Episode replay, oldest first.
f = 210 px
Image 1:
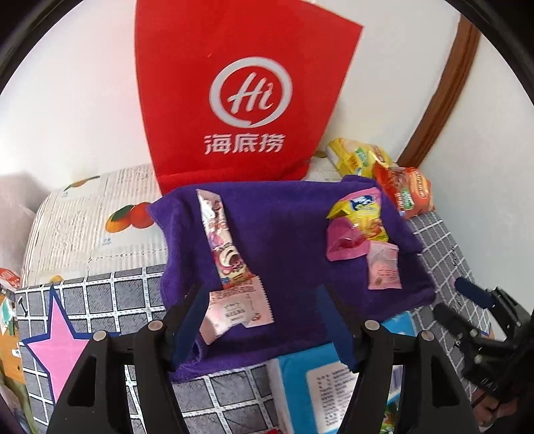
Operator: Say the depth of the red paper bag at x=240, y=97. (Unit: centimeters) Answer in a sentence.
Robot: Looking through the camera, the red paper bag at x=240, y=97 is about 17.4 centimeters away.
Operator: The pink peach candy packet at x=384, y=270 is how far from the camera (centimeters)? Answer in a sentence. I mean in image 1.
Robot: Looking through the camera, the pink peach candy packet at x=384, y=270 is about 24.0 centimeters away.
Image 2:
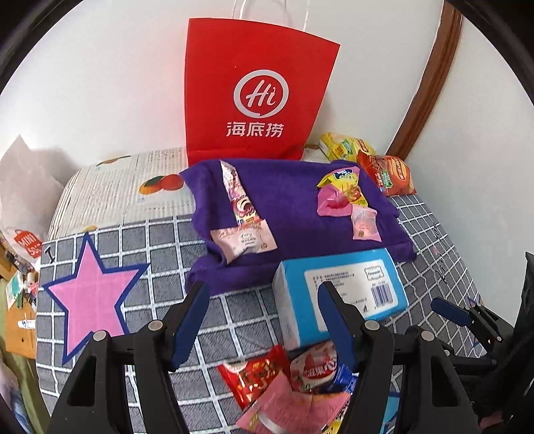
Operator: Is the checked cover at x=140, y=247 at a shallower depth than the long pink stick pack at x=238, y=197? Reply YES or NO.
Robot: YES.
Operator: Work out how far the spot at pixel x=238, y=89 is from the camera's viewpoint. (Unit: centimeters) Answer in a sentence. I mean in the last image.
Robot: The depth at the spot at pixel x=238, y=89 is 24.1 centimeters.
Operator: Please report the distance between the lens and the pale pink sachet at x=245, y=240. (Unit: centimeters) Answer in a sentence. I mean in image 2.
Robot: The camera sees the pale pink sachet at x=245, y=240 at a depth of 25.4 centimeters.
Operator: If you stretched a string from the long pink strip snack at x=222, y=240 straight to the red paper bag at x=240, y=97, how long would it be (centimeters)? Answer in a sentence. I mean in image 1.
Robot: The vector from the long pink strip snack at x=222, y=240 to the red paper bag at x=240, y=97 has a length of 15.4 centimeters.
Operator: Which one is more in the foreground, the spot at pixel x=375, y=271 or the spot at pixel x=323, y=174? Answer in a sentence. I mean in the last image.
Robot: In the depth comparison of the spot at pixel x=375, y=271 and the spot at pixel x=323, y=174, the closer one is the spot at pixel x=375, y=271.
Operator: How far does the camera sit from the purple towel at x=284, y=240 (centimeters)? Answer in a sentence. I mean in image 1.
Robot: The z-distance from the camera to the purple towel at x=284, y=240 is 26.1 centimeters.
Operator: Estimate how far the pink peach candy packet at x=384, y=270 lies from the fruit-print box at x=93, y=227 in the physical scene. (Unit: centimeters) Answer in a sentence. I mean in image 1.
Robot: The estimated distance from the pink peach candy packet at x=384, y=270 to the fruit-print box at x=93, y=227 is 41.6 centimeters.
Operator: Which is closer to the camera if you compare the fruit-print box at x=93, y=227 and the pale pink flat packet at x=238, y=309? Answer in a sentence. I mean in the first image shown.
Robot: Between the fruit-print box at x=93, y=227 and the pale pink flat packet at x=238, y=309, the lens is nearest to the pale pink flat packet.
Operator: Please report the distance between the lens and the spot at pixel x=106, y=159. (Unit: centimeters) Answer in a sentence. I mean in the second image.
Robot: The z-distance from the camera to the spot at pixel x=106, y=159 is 34.0 centimeters.
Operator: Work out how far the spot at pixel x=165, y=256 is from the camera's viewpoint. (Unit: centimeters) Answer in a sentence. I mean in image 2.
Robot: The depth of the spot at pixel x=165, y=256 is 24.4 centimeters.
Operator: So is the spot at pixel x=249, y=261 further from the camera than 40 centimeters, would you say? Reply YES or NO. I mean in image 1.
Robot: NO.
